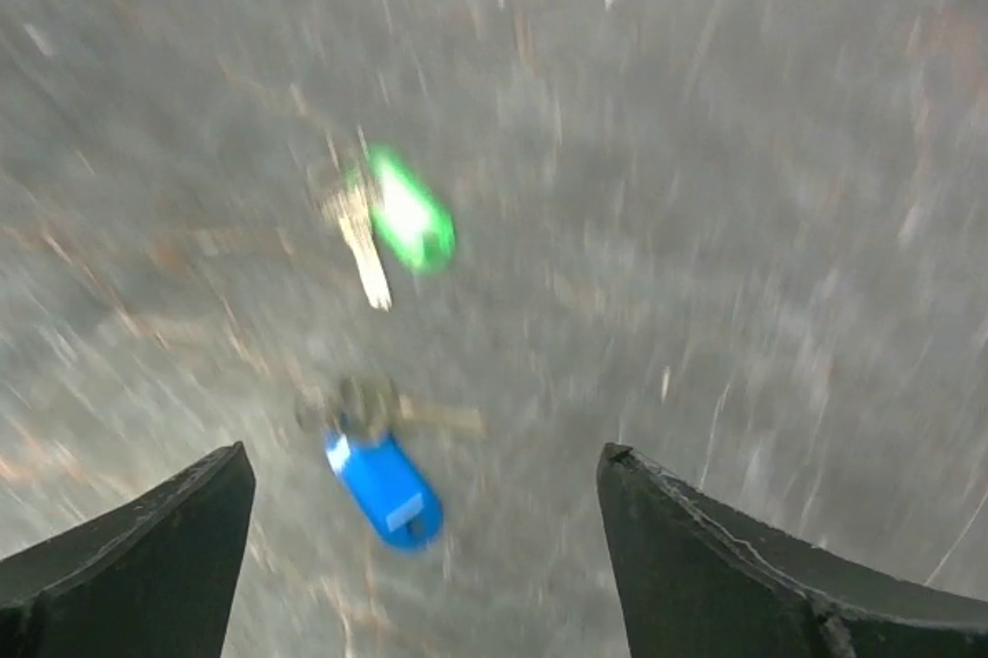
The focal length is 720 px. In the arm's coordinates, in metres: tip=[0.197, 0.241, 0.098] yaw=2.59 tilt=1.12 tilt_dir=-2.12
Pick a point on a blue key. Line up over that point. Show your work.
Blue key: at (374, 468)
Where the gripper would land: (430, 494)
Error right in the picture ~ -0.019 m
Error up in the picture ~ 0.008 m
Picture right, in the arm's axes = (cos(yaw), sin(yaw)) = (cos(2.59), sin(2.59)) = (-0.852, 0.524)
Picture up, in the arm's axes = (-sin(yaw), cos(yaw)) = (-0.524, -0.852)
Move = error right * picture right + error up * picture up = -0.019 * (-0.852, 0.524) + 0.008 * (-0.524, -0.852) = (0.012, -0.017) m
Target = tip + move = (0.197, 0.241) + (0.012, -0.017) = (0.209, 0.224) m
Distance to move = sqrt(0.012**2 + (-0.017)**2) = 0.021 m
Lined up before the move (within 0.02 m)? 0.021 >= 0.02, so no
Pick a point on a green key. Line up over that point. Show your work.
Green key: at (412, 220)
Where the gripper would land: (430, 494)
Error right in the picture ~ -0.006 m
Error up in the picture ~ 0.096 m
Picture right, in the arm's axes = (cos(yaw), sin(yaw)) = (cos(2.59), sin(2.59)) = (-0.852, 0.524)
Picture up, in the arm's axes = (-sin(yaw), cos(yaw)) = (-0.524, -0.852)
Move = error right * picture right + error up * picture up = -0.006 * (-0.852, 0.524) + 0.096 * (-0.524, -0.852) = (-0.045, -0.085) m
Target = tip + move = (0.197, 0.241) + (-0.045, -0.085) = (0.152, 0.156) m
Distance to move = sqrt((-0.045)**2 + (-0.085)**2) = 0.096 m
Lined up before the move (within 0.02 m)? 0.096 >= 0.02, so no
